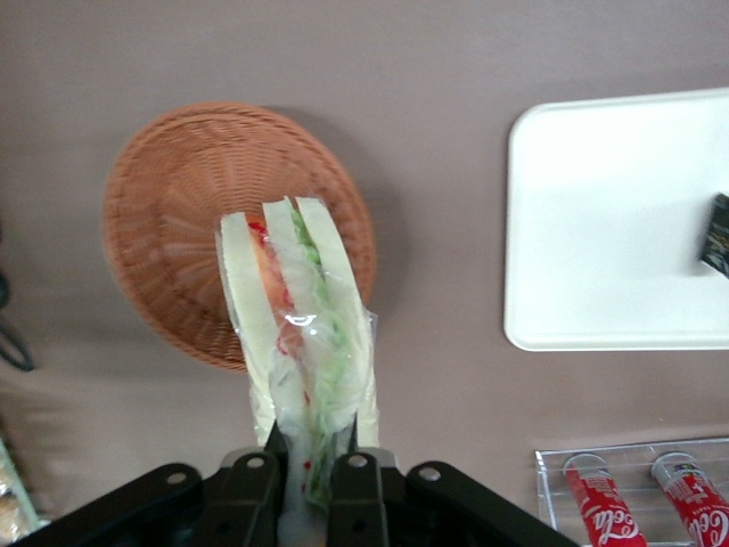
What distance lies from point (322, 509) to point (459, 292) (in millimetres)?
407

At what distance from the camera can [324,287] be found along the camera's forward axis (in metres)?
0.155

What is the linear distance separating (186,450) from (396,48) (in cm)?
60.7

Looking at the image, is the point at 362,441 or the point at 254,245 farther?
the point at 254,245

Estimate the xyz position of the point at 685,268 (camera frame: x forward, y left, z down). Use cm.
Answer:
(45.9, -33.2, -1.2)

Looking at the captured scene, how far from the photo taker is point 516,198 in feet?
1.479

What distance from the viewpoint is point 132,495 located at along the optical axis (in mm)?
101

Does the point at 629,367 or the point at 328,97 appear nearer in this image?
the point at 328,97

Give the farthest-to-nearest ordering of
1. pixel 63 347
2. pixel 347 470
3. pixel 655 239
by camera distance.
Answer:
1. pixel 63 347
2. pixel 655 239
3. pixel 347 470

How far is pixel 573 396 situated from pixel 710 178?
10.85 inches

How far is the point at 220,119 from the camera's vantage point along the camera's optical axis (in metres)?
0.412

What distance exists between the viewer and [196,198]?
0.489 m

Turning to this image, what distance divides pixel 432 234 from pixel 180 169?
28.2 cm

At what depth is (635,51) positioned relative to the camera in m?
0.394

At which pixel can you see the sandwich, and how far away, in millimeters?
[299,329], 144 millimeters

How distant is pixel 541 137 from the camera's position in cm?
42.6

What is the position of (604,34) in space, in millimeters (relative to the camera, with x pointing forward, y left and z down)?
(392, -212, -219)

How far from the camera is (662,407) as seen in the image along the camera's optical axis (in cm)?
52.5

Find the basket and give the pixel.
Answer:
(171, 204)
